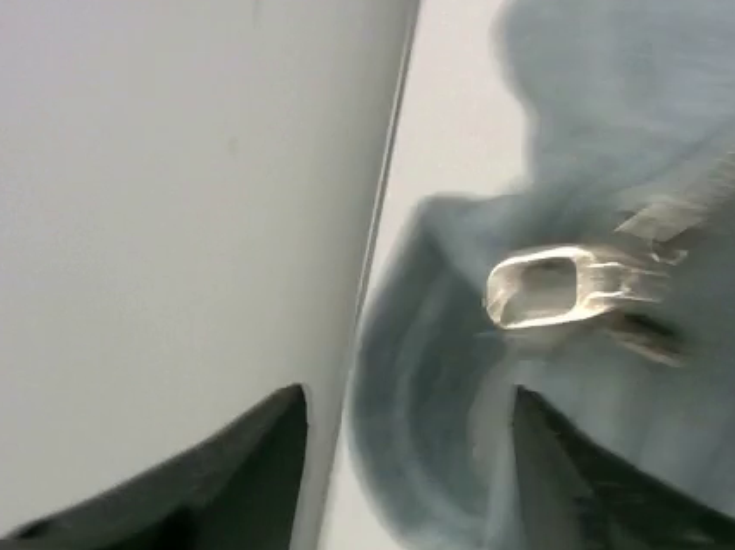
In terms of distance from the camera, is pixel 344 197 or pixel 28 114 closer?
pixel 28 114

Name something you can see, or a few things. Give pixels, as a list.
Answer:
- collar [432, 425]

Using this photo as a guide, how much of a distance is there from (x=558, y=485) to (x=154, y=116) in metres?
0.65

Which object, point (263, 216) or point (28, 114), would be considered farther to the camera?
point (263, 216)

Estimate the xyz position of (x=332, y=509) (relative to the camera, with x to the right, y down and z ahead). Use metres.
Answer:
(-0.035, 0.231, 0.660)

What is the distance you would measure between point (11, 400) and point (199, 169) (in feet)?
0.88

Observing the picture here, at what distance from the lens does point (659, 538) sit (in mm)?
62

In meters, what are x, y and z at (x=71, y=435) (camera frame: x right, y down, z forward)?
(-0.267, 0.146, 0.631)

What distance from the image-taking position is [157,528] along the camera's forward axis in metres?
0.07

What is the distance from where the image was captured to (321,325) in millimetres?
743

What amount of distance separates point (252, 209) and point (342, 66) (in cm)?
19.0

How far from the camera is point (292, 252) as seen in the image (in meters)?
0.73

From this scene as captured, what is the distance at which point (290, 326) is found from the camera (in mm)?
727

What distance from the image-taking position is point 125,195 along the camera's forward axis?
65.8 centimetres

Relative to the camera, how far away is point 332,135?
29.62 inches

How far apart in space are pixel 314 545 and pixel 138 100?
46.8 centimetres

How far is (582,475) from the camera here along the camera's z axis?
0.293ft
